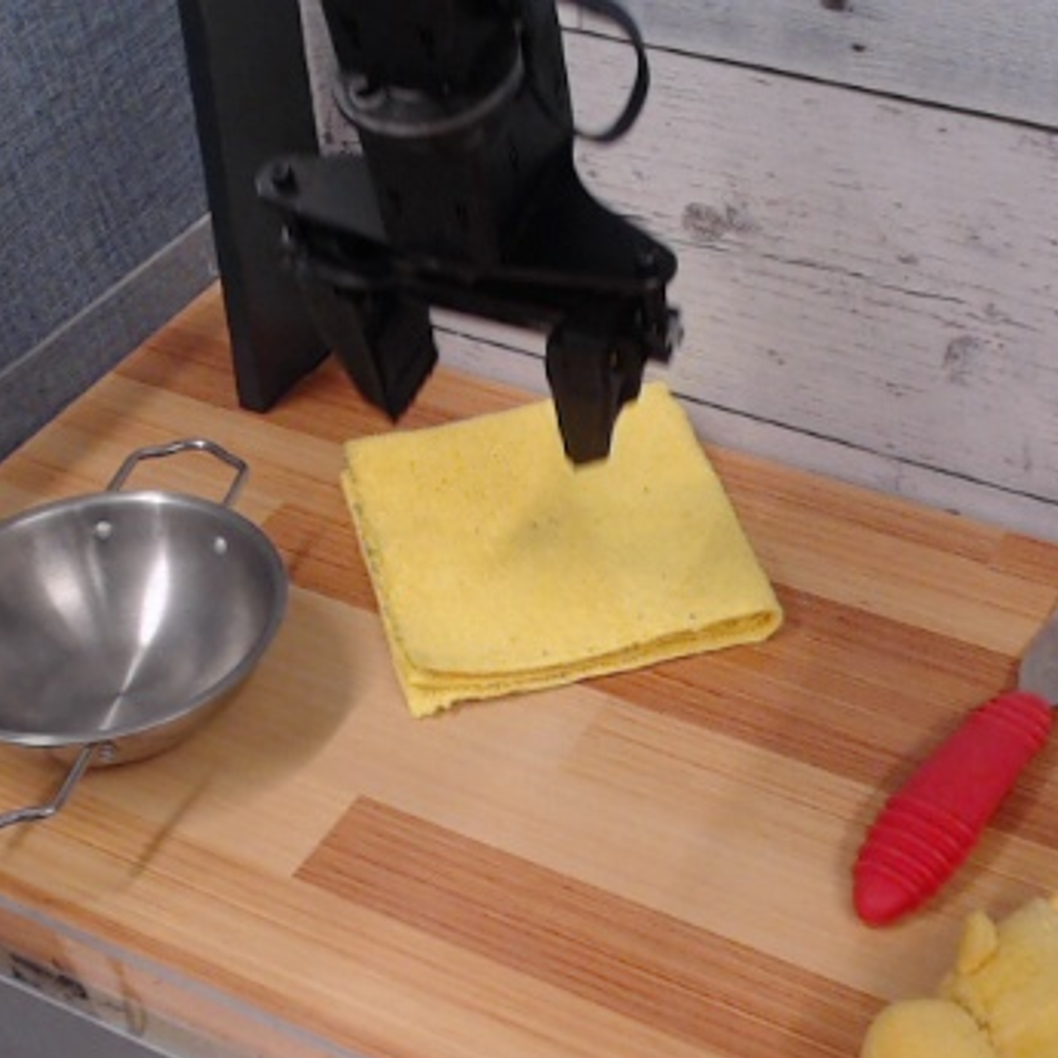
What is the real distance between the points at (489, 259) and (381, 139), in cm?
3.6
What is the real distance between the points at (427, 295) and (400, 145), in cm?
5.5
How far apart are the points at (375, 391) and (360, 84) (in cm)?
10.5
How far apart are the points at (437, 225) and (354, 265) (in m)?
0.037
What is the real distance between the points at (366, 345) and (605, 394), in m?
0.064
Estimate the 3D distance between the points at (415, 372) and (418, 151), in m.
0.094
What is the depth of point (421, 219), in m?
0.413
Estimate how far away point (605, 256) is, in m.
0.410
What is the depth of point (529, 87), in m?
0.401
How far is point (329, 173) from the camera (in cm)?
43.3
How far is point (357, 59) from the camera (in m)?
0.377
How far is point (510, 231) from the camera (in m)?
0.412
